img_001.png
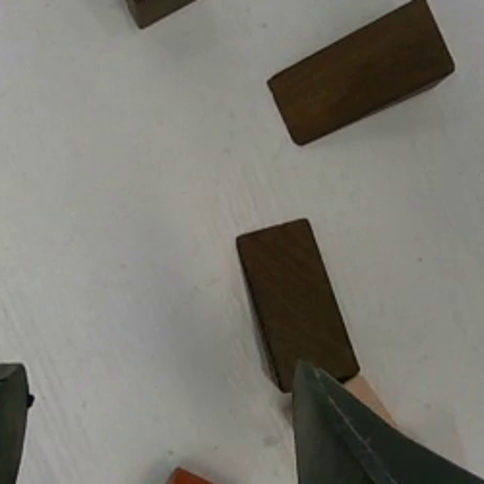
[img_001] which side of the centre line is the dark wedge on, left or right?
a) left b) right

b)

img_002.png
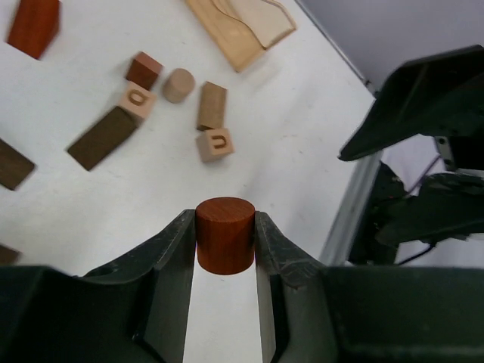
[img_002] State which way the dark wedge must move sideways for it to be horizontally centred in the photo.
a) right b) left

a)

